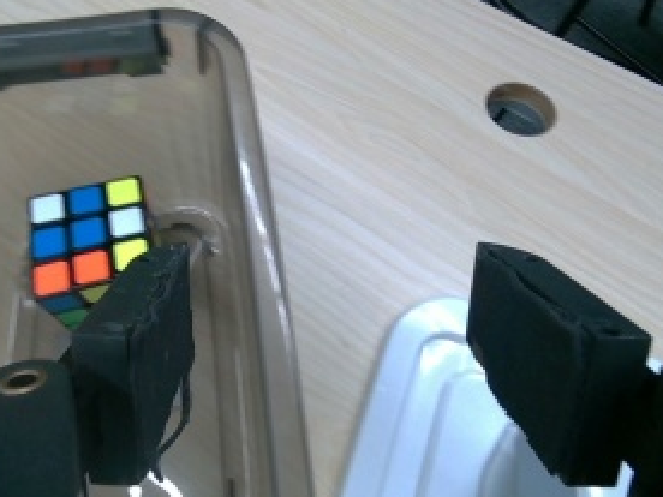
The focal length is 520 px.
Input: Which is the closer of the two, the cube at <87, 248> or the lid at <426, 414>?
Output: cube
Input: Quick one: the bin at <258, 198> or pixel <387, 246>, which is farther out from the camera?
Output: pixel <387, 246>
Input: does pixel <109, 162> sit closer to the lens than pixel <138, 73> does
Output: No
Input: Which is nearer to the camera, would you say: pixel <260, 94> or pixel <135, 90>?
Output: pixel <135, 90>
Input: How far into the scene is pixel <594, 27>, counting from the camera, in centimeters? Leave out the unit.
Output: 132.5
Input: what is distance between pixel <594, 27> and the bin at <258, 198>
Give it in centimeters. Leave out the unit.
Output: 142.7
